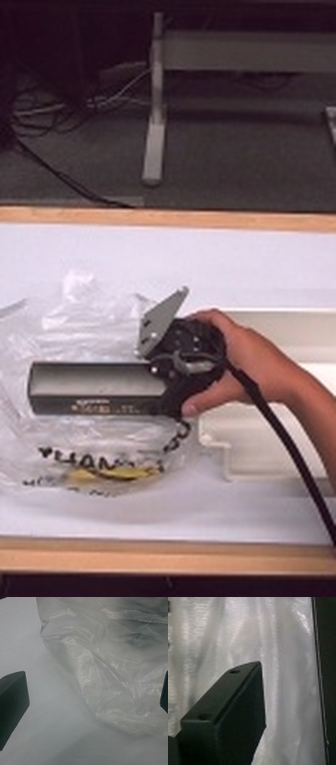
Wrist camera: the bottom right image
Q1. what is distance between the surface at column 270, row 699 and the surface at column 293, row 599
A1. 5.6 cm.

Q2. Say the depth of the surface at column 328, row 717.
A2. 10.1 cm.

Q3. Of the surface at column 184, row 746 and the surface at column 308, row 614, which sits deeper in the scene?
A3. The surface at column 308, row 614.

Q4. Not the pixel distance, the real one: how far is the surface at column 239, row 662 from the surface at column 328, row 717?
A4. 6.4 cm.

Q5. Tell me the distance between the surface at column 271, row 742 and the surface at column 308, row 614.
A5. 6.9 cm.

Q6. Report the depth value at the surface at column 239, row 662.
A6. 15.3 cm.

